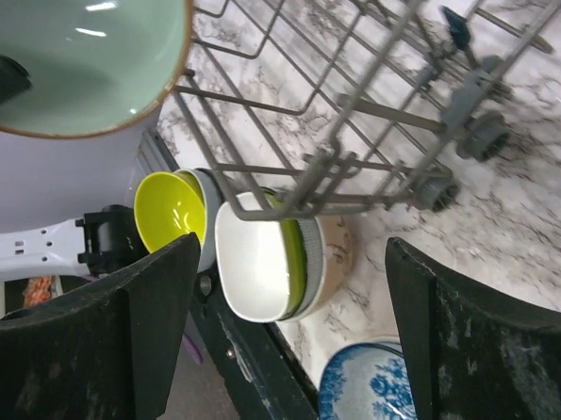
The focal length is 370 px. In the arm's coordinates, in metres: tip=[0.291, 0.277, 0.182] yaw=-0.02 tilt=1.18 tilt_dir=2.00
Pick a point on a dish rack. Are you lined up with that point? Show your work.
Dish rack: pixel (472, 75)
Where the gripper would land, going straight down: (469, 240)
Gap right in the image ≈ 0.043 m
Gap up in the image ≈ 0.082 m
Image right, in the arm's axes = (cos(yaw), sin(yaw)) = (cos(-0.02), sin(-0.02)) = (1.000, -0.020)
Image up, in the arm's axes = (-sin(yaw), cos(yaw)) = (0.020, 1.000)
Move = gap right × image right + gap up × image up = 0.043 × (1.000, -0.020) + 0.082 × (0.020, 1.000) = (0.045, 0.081) m
New position = tip + move = (0.291, 0.277) + (0.045, 0.081) = (0.336, 0.358) m
Distance to move = √(0.045² + 0.081²) = 0.093 m
Lined up (within 0.02 m)? 0.093 ≥ 0.02, so no
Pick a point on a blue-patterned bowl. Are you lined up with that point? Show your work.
Blue-patterned bowl: pixel (365, 384)
Where the gripper would land, going straight down: (469, 240)
Gap right in the image ≈ -0.067 m
Gap up in the image ≈ -0.106 m
Image right, in the arm's axes = (cos(yaw), sin(yaw)) = (cos(-0.02), sin(-0.02)) = (1.000, -0.020)
Image up, in the arm's axes = (-sin(yaw), cos(yaw)) = (0.020, 1.000)
Move = gap right × image right + gap up × image up = -0.067 × (1.000, -0.020) + (-0.106) × (0.020, 1.000) = (-0.069, -0.105) m
New position = tip + move = (0.291, 0.277) + (-0.069, -0.105) = (0.222, 0.172) m
Distance to move = √((-0.069)² + (-0.105)²) = 0.126 m
Lined up (within 0.02 m)? 0.126 ≥ 0.02, so no
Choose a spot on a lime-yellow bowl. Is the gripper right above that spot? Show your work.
Lime-yellow bowl: pixel (168, 205)
Where the gripper would land, going straight down: (469, 240)
Gap right in the image ≈ -0.318 m
Gap up in the image ≈ 0.045 m
Image right, in the arm's axes = (cos(yaw), sin(yaw)) = (cos(-0.02), sin(-0.02)) = (1.000, -0.020)
Image up, in the arm's axes = (-sin(yaw), cos(yaw)) = (0.020, 1.000)
Move = gap right × image right + gap up × image up = -0.318 × (1.000, -0.020) + 0.045 × (0.020, 1.000) = (-0.317, 0.051) m
New position = tip + move = (0.291, 0.277) + (-0.317, 0.051) = (-0.026, 0.328) m
Distance to move = √((-0.317)² + 0.051²) = 0.321 m
Lined up (within 0.02 m)? 0.321 ≥ 0.02, so no
